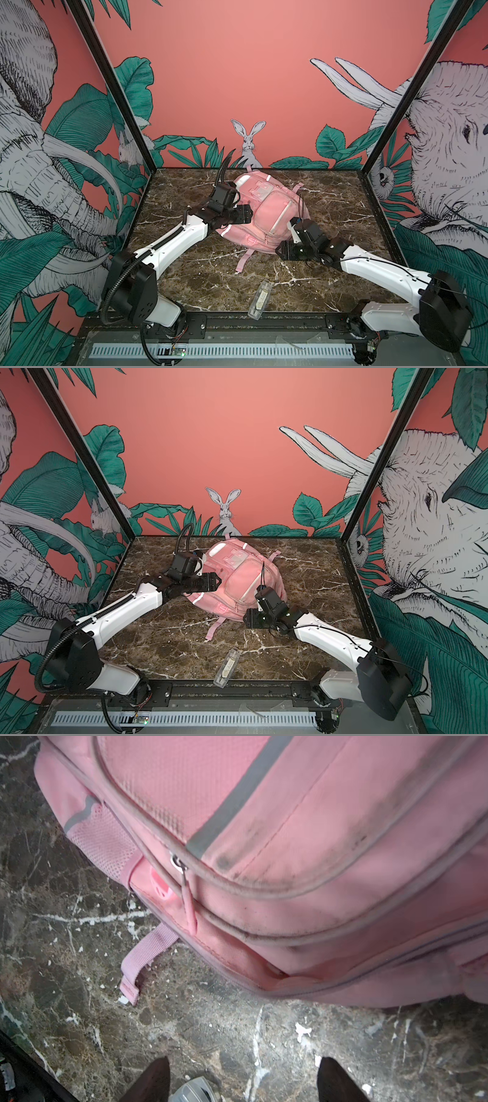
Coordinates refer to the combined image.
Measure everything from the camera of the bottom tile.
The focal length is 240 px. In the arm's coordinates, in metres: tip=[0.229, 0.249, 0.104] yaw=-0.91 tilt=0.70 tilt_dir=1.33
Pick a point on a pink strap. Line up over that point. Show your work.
Pink strap: at (140, 966)
Spot straight below the gripper: (296, 1015)
Gap right in the image ≈ -0.136 m
Gap up in the image ≈ 0.030 m
Image right, in the arm's axes = (cos(yaw), sin(yaw)) = (cos(-0.91), sin(-0.91)) = (0.614, -0.790)
Image up, in the arm's axes = (-sin(yaw), cos(yaw)) = (0.790, 0.614)
Move = gap right × image right + gap up × image up = -0.136 × (0.614, -0.790) + 0.030 × (0.790, 0.614) = (-0.060, 0.126) m
Target = tip + move = (0.229, 0.249) + (-0.060, 0.126) = (0.169, 0.375) m
Length of the move = √((-0.060)² + 0.126²) = 0.140 m
Already lined up (within 0.02 m)? 0.140 ≥ 0.02, so no
